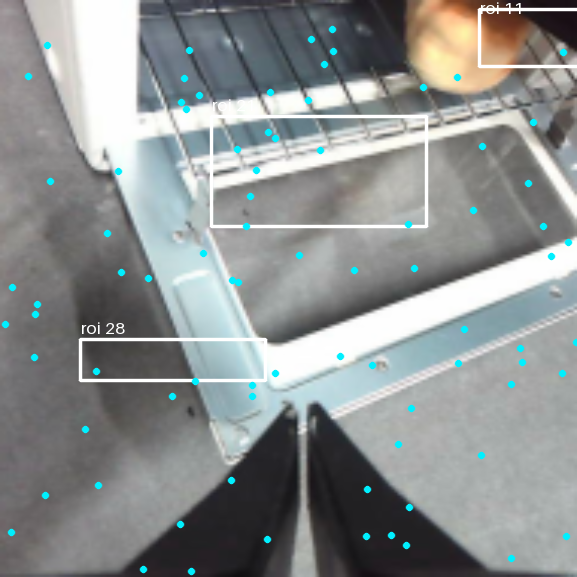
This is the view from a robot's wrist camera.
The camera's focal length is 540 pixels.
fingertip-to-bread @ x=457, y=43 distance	9.5 inches
